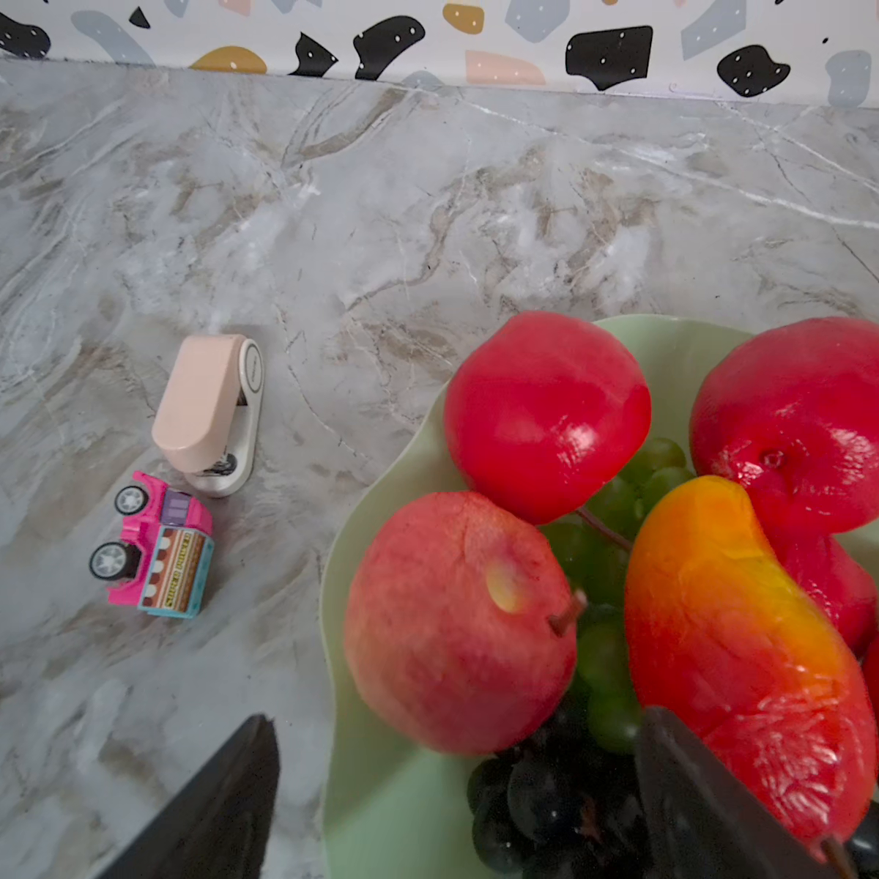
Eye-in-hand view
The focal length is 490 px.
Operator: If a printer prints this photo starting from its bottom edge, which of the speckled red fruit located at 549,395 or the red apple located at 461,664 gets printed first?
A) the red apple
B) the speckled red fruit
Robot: A
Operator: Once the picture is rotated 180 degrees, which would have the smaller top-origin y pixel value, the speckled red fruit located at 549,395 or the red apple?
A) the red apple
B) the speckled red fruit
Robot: A
